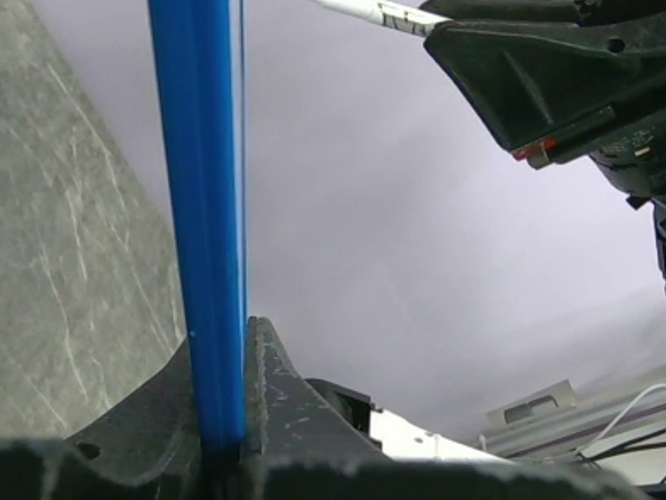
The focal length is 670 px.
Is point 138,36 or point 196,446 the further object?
point 138,36

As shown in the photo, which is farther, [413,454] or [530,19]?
[413,454]

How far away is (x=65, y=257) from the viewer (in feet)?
1.619

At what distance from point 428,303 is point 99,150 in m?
0.392

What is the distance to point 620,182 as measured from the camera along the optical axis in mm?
399

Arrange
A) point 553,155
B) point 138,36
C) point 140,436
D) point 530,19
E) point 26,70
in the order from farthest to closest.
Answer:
point 138,36 → point 26,70 → point 553,155 → point 530,19 → point 140,436

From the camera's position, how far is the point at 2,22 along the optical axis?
0.552 metres

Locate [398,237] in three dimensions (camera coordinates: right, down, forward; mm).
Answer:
(69, -14, 731)

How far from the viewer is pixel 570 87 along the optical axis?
1.001 feet

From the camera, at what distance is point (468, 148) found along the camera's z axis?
69.2 cm

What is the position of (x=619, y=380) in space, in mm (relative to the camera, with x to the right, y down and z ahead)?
(331, 151, 804)

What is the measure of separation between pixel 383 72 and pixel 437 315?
0.914 ft

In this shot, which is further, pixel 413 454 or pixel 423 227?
pixel 423 227

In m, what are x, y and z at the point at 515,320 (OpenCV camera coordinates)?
(0.204, 0.079, 0.771)

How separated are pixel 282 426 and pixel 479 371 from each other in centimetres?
74.7

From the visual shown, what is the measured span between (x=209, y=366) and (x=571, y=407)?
2.613 ft

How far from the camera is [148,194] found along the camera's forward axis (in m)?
0.684

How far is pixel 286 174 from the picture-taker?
0.706 m

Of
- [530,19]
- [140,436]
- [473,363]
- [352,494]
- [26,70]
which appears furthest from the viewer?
[473,363]

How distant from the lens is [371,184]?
0.709 m

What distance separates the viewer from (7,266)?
42.6cm

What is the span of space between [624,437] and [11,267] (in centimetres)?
65.4

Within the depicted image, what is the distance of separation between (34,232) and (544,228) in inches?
19.98
